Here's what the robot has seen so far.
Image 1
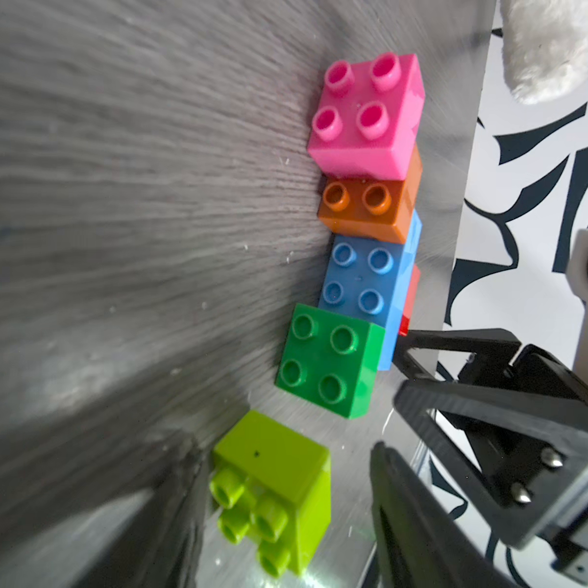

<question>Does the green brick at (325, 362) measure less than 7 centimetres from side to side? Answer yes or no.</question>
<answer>yes</answer>
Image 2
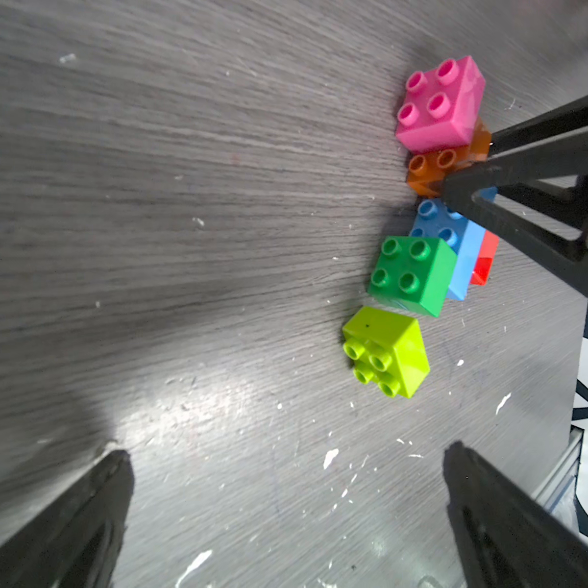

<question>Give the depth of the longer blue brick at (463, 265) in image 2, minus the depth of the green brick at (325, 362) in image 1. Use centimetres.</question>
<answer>5.2</answer>
